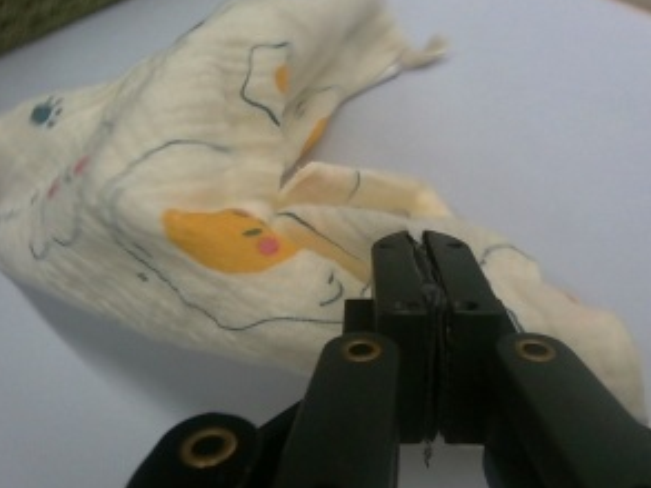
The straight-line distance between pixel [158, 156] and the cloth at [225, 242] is 4.4 cm.
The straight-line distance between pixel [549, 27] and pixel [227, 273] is 27.6 cm.
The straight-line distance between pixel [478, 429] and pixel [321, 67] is 20.1 cm.
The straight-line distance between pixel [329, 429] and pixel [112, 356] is 17.0 cm.
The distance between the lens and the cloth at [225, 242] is 14.8 cm.
